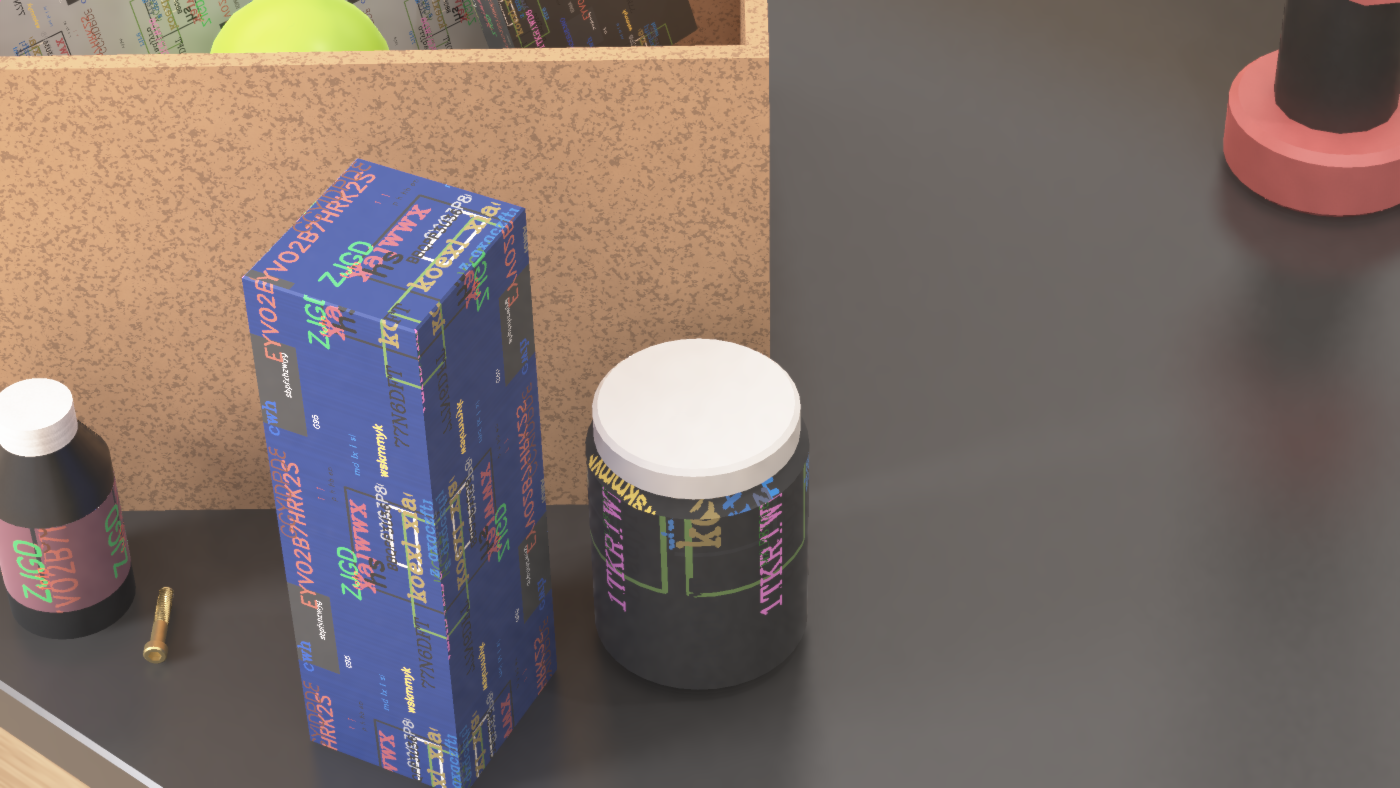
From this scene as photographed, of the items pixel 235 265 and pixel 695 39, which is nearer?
pixel 235 265

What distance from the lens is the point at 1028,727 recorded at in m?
1.15

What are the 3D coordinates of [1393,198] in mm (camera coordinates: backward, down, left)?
(-1379, -89, -314)

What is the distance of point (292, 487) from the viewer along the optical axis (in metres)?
1.06

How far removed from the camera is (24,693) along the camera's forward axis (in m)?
1.17

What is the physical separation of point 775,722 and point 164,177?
308mm

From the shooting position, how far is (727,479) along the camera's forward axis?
1.09 m

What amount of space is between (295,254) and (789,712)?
0.28 meters

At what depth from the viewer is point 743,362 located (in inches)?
44.73

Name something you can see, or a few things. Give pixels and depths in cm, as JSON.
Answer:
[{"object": "bottle", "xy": [59, 517], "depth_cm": 115.3}, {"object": "box", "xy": [407, 468], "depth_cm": 102.4}]

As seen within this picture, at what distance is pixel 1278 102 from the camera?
138.8 centimetres

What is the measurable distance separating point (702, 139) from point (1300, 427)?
31.1cm

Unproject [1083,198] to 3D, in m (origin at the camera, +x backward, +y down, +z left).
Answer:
(-1.397, -0.090, -0.176)

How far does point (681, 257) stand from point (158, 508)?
25.2 centimetres

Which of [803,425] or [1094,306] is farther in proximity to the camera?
[1094,306]

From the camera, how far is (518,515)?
1099 mm

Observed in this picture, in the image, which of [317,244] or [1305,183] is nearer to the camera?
[317,244]

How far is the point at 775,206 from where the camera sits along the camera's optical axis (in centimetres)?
139.6
